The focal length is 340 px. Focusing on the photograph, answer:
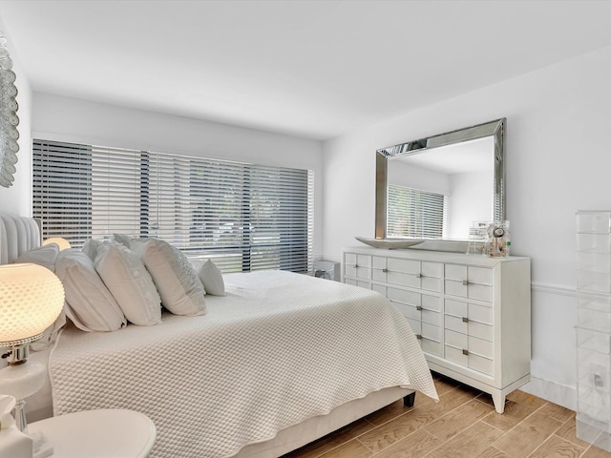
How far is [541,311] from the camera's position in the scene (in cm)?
252

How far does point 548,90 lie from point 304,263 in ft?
10.6

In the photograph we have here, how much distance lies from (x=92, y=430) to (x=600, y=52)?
3402 millimetres

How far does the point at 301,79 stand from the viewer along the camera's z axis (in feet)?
8.94

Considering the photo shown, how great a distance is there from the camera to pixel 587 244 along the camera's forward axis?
7.06 ft

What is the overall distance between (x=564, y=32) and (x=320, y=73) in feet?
5.15

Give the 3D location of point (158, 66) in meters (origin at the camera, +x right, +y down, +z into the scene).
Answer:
(-1.09, -1.21, 2.49)

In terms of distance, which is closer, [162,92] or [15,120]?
[15,120]

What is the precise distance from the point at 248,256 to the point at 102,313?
2.72m

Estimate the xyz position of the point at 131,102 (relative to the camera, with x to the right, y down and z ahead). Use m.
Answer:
(-1.66, -1.21, 3.21)

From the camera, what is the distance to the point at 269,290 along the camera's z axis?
2.42 m

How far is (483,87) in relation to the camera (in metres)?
2.83

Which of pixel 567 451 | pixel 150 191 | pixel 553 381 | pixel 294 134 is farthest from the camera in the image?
pixel 294 134

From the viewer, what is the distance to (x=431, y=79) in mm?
2701

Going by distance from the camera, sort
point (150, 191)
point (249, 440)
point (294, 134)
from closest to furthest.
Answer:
point (249, 440)
point (150, 191)
point (294, 134)

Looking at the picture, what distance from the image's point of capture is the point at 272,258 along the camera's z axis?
14.5ft

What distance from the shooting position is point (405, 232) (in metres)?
3.52

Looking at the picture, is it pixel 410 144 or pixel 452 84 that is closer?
pixel 452 84

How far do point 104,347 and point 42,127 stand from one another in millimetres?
2637

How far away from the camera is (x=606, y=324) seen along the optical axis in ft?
6.79

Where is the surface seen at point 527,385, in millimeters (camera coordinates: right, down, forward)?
(1710, 1210, 2586)

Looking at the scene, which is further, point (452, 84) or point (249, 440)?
point (452, 84)

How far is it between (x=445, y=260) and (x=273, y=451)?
1.77m
